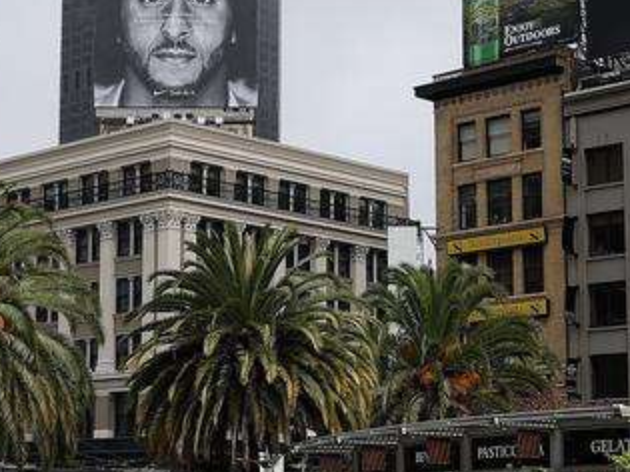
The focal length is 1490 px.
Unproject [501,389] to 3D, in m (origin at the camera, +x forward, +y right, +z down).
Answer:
(52.97, 6.55, 5.40)

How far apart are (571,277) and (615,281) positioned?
212 centimetres

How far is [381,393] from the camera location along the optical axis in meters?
52.0

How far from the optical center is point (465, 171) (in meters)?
71.3

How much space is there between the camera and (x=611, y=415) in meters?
35.1

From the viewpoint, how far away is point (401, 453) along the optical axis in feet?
143

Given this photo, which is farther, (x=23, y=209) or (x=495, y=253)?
(x=495, y=253)

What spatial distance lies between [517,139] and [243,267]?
26127 mm

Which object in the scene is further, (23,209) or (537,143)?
(537,143)

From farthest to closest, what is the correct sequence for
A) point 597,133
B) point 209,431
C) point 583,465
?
point 597,133, point 209,431, point 583,465

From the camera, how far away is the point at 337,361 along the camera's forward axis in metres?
47.3

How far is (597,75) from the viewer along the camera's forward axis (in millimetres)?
69850

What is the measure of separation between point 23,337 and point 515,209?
107ft

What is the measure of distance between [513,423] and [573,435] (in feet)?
6.61

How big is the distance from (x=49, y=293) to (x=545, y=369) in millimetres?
24059

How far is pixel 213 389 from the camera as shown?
151 feet

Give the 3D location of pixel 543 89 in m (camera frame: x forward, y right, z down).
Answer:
(69.24, 10.30, -6.63)

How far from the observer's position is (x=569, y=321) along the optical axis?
217 ft

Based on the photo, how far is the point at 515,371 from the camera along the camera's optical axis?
53.1m

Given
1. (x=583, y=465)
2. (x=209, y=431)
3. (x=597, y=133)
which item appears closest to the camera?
(x=583, y=465)

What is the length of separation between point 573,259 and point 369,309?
13.5 meters

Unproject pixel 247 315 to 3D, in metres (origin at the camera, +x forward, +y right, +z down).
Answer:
(46.29, -2.11, 2.45)
